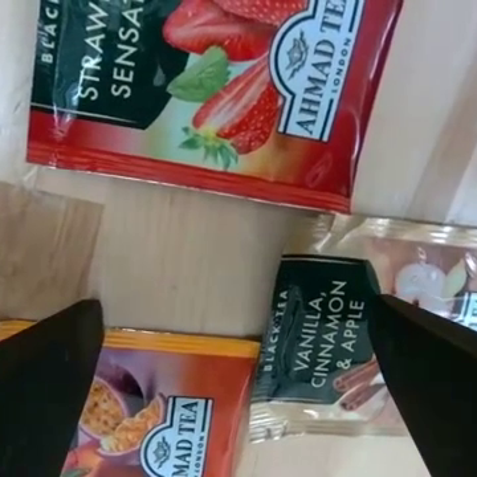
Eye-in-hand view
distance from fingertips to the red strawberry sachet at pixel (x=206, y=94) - 2.2 inches.
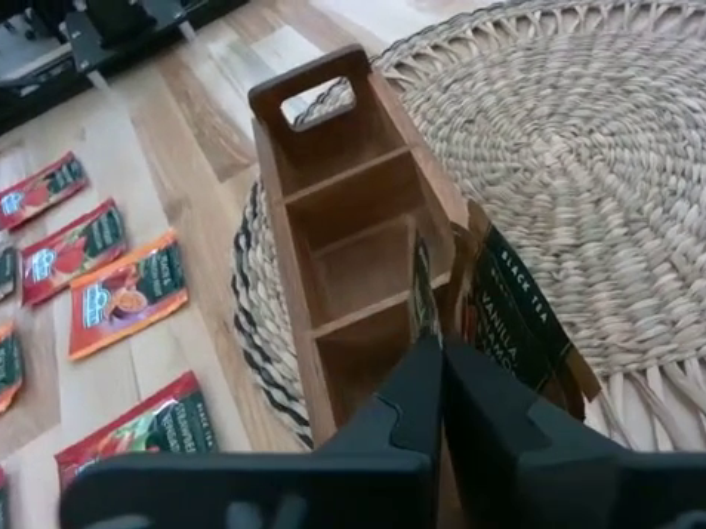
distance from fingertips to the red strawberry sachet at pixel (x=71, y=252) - 12.7 inches.
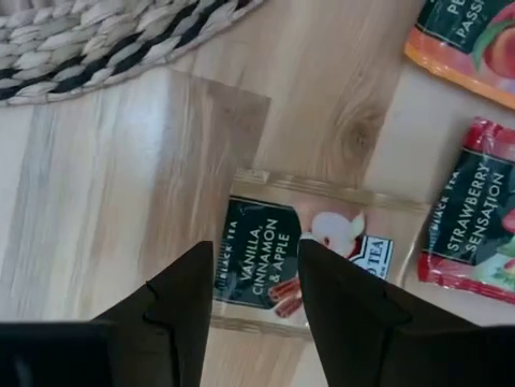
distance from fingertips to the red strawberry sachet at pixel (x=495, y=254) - 4.0 inches.
